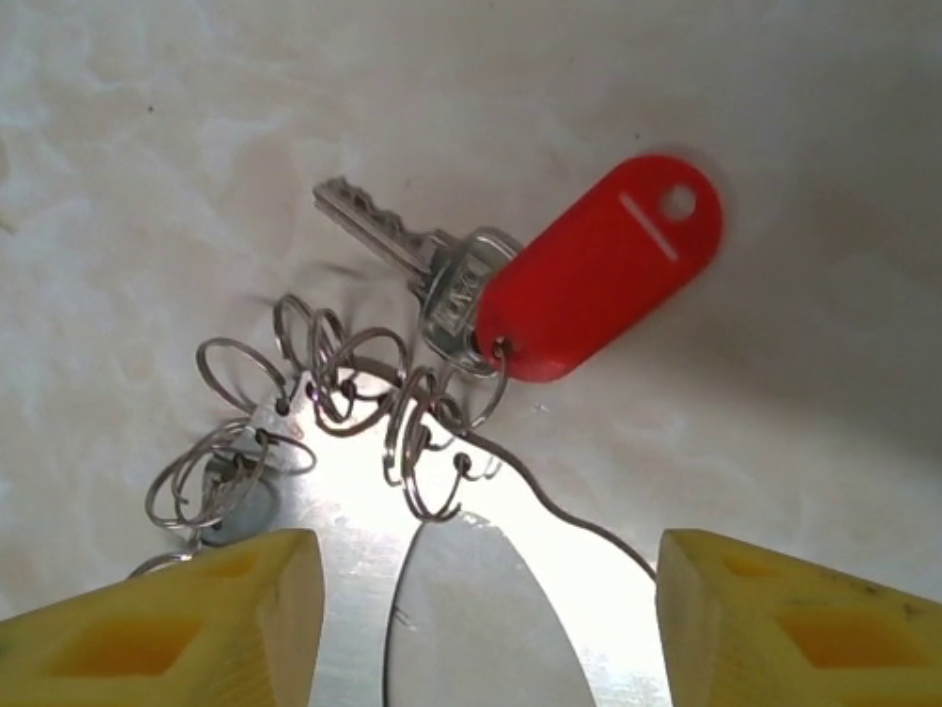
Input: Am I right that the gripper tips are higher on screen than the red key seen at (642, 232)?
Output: No.
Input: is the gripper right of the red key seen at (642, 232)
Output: no
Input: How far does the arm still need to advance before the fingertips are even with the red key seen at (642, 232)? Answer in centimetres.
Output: Something like 5 cm.
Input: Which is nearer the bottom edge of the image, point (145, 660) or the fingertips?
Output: Point (145, 660) is nearer the bottom of the image than the fingertips.
